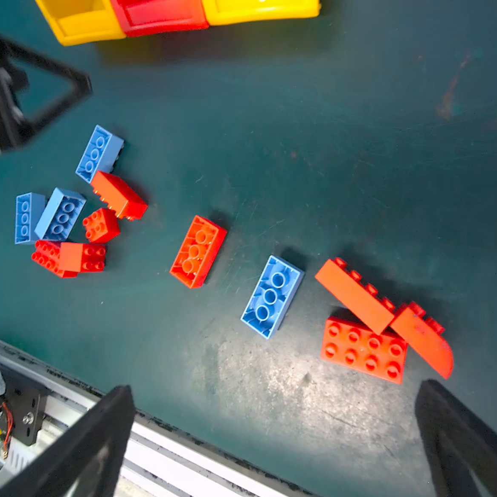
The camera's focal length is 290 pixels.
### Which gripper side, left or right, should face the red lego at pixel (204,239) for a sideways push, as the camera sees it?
Left

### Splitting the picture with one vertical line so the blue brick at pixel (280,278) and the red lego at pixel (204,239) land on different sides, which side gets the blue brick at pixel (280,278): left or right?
Right

